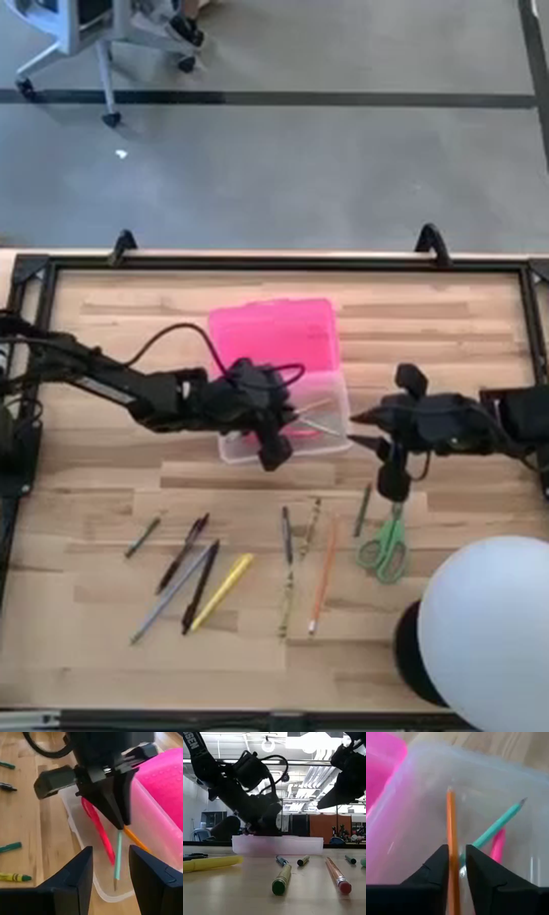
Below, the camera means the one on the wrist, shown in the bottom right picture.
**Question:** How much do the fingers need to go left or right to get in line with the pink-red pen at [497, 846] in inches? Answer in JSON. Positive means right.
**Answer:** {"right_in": 1.2}

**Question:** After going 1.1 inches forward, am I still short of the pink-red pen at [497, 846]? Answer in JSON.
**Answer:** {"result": false}

